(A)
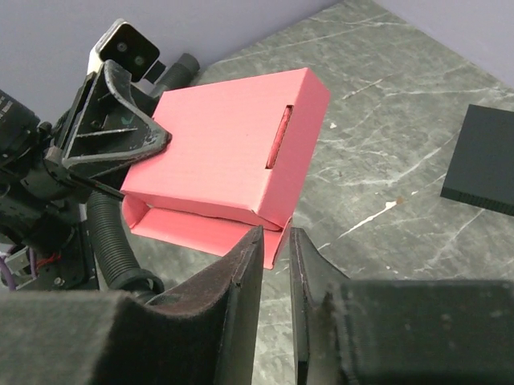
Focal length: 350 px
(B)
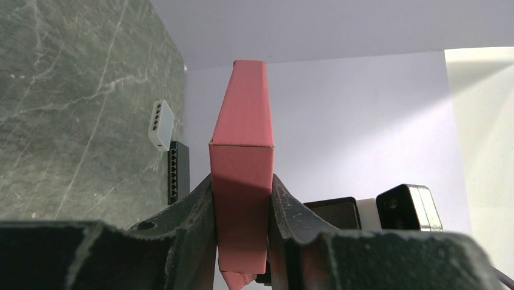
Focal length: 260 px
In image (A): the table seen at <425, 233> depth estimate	432mm
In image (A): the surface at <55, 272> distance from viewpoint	553mm
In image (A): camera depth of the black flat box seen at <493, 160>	431mm
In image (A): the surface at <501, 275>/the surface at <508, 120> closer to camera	the surface at <501, 275>
